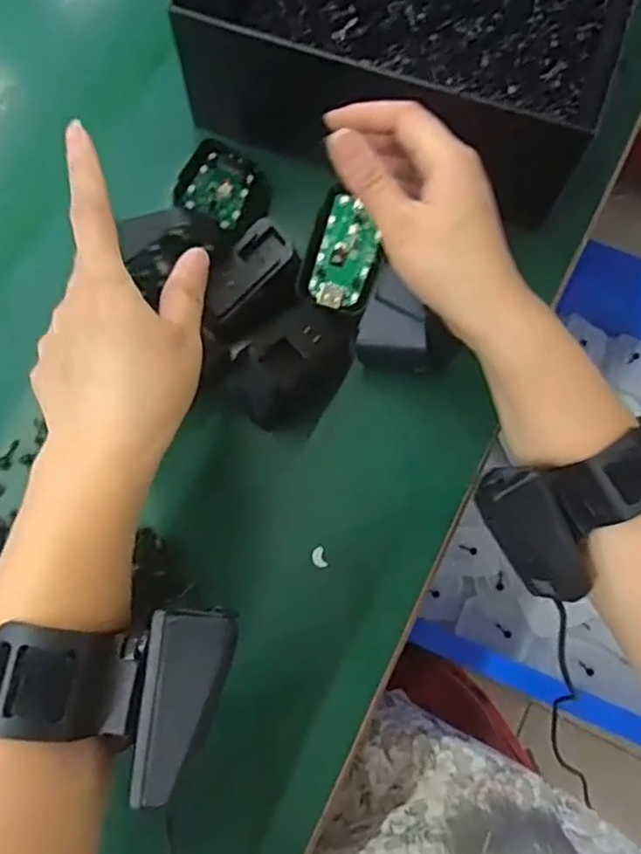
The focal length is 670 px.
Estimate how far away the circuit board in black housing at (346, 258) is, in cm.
38.5
